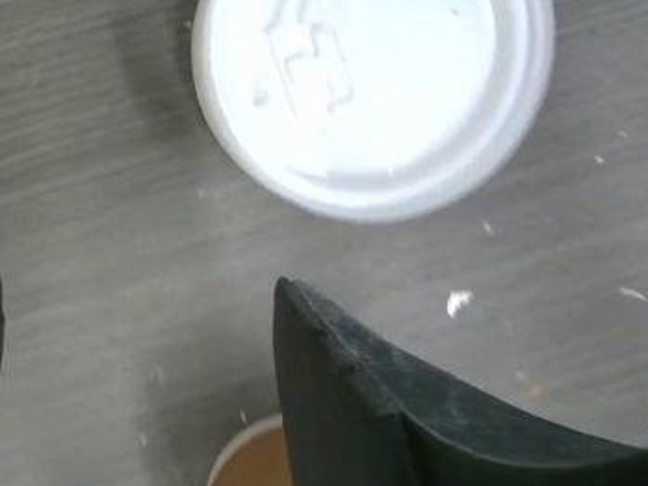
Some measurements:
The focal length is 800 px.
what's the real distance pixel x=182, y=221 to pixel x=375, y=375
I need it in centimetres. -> 16.3
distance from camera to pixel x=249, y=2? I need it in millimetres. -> 202
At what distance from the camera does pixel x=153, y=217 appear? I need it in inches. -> 9.9
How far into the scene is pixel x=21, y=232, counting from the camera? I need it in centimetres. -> 24.0
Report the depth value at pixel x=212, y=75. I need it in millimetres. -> 211
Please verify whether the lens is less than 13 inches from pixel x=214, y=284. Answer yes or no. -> Yes
